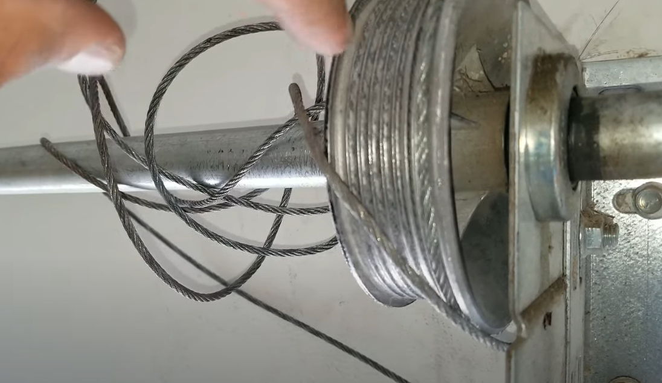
Query: Range to the nut at column 598, row 232?
Result: 24.5 centimetres
Query: Estimate depth: pixel column 656, row 271.
Result: 26.6 centimetres
Query: Estimate, in the real 3D scene, the distance from the nut at column 598, row 232 to pixel column 549, row 123.
Result: 6.8 centimetres
